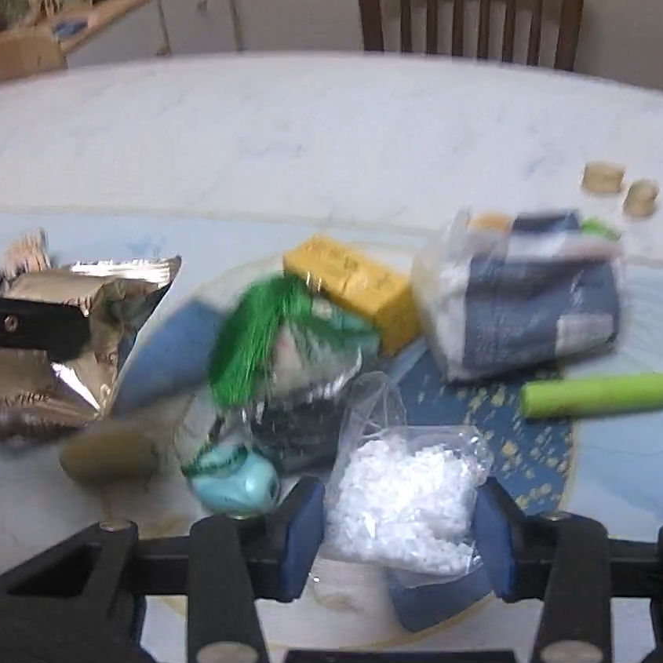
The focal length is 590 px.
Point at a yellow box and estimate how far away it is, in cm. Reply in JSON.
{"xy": [356, 282], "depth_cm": 30.5}
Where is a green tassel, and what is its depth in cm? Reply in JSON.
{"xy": [258, 344], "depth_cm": 26.0}
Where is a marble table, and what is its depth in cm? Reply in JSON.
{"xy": [297, 132], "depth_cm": 47.5}
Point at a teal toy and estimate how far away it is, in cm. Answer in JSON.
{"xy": [238, 486], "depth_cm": 24.1}
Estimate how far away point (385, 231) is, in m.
0.383
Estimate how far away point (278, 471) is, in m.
0.260
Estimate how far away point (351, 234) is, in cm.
38.0
